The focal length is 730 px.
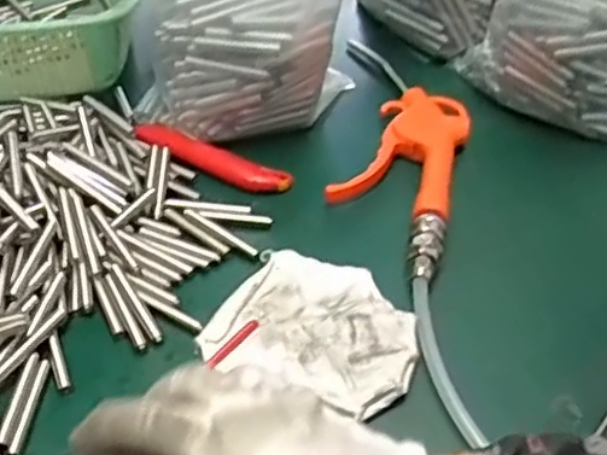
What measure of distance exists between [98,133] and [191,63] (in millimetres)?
88

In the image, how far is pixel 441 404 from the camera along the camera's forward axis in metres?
0.39

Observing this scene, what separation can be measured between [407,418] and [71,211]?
0.24 m

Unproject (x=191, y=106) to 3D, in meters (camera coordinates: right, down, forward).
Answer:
(-0.079, -0.083, 0.525)

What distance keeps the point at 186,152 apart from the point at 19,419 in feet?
0.76

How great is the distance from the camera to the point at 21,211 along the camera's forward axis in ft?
1.46

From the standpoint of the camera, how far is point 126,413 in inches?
10.80

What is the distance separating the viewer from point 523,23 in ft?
1.81

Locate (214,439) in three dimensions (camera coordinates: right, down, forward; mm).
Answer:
(-32, 76, 255)

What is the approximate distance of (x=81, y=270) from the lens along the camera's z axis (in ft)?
1.45

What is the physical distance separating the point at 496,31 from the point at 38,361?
1.315ft

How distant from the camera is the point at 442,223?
463 mm

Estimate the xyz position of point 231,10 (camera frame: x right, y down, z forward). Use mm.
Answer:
(-48, -140, 496)

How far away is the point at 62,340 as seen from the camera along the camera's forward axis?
417 mm

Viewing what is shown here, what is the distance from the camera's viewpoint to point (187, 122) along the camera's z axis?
53.5 centimetres

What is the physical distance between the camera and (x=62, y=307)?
0.43m

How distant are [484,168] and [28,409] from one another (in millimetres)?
360

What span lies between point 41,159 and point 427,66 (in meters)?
0.35
